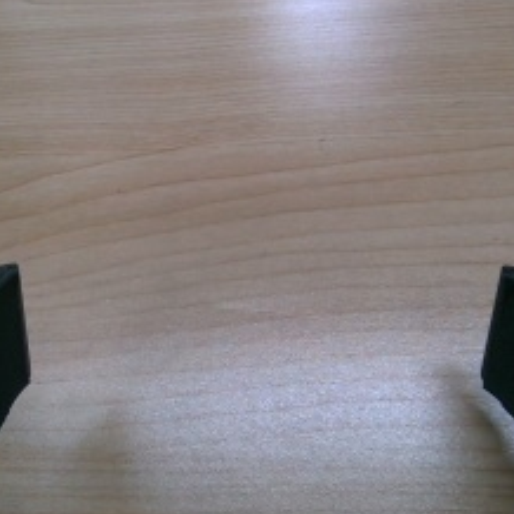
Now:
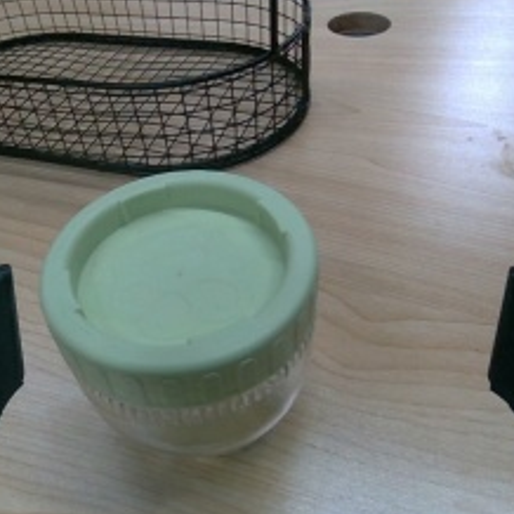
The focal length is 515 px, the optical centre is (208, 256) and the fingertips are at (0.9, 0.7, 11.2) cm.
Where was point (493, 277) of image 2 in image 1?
[153, 96]
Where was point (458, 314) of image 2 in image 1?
[102, 154]
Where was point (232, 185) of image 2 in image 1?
out of view
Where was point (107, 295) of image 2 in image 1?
out of view
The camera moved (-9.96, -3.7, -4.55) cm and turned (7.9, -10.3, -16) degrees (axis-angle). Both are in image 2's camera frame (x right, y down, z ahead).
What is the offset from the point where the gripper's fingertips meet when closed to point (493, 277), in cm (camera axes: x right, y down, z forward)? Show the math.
Same point in image 1: (153, 96)
Lens distortion: small
Without the rotation = (153, 96) rotated by (-7.9, 10.3, 16) degrees = (280, 174)
Parallax in x = 280 − 493 = -213 px
Pixels from centre = 280 − 208 = 72 px
Depth = (focal length × move right − pixels from centre × move ahead) / parallax = (515 × (-9.96) − 72 × (-4.55)) / (-213) = (-5129.4 − (-327.6)) / (-213) = -4801.8 / (-213) = 22.5 cm
Right of the camera = (x − centre x) × depth / focal length = (493 − 208) × 22.5 / 515 = 12.5 cm
Down from the camera = (y − centre y) × depth / focal length = (277 − 256) × 22.5 / 515 = 0.9 cm
Offset = (right, down, depth) − fingertips = (12.5, 0.9, 22.5) − (0.9, 0.7, 11.2) = (11.6, 0.2, 11.3) cm
Would the fingertips close on that exact spot? no
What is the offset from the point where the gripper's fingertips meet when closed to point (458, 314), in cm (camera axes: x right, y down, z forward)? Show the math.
Same point in image 1: (102, 154)
Lens distortion: small
Without the rotation = (102, 154) rotated by (-7.9, 10.3, 16) degrees = (217, 215)
Parallax in x = 217 − 458 = -241 px
Pixels from centre = 217 − 208 = 9 px
Depth = (focal length × move right − pixels from centre × move ahead) / parallax = (515 × (-9.96) − 9 × (-4.55)) / (-241) = (-5129.4 − (-40.95)) / (-241) = -5088.45 / (-241) = 21.1 cm
Right of the camera = (x − centre x) × depth / focal length = (458 − 208) × 21.1 / 515 = 10.2 cm
Down from the camera = (y − centre y) × depth / focal length = (314 − 256) × 21.1 / 515 = 2.4 cm
Offset = (right, down, depth) − fingertips = (10.2, 2.4, 21.1) − (0.9, 0.7, 11.2) = (9.3, 1.7, 9.9) cm
Would the fingertips close on that exact spot? no
